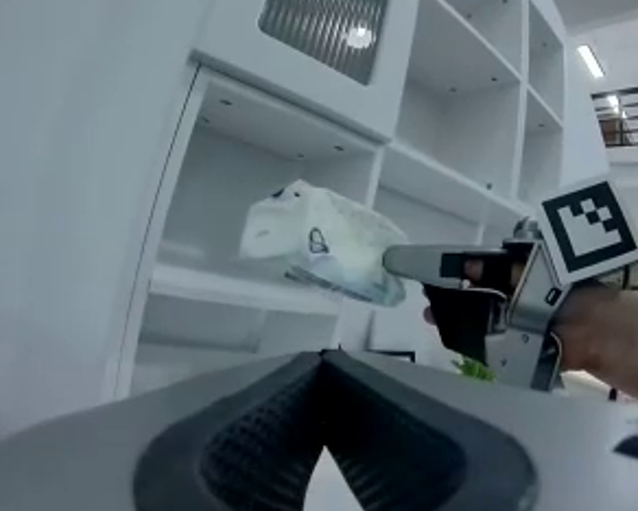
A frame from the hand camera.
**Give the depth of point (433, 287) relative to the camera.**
28.1 cm.

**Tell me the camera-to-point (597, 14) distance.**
323.7 cm.

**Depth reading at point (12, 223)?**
35.0 cm.

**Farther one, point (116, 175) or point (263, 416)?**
Point (116, 175).

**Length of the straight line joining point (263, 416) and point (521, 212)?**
81.0 cm.

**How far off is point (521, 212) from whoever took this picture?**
71.2 cm.

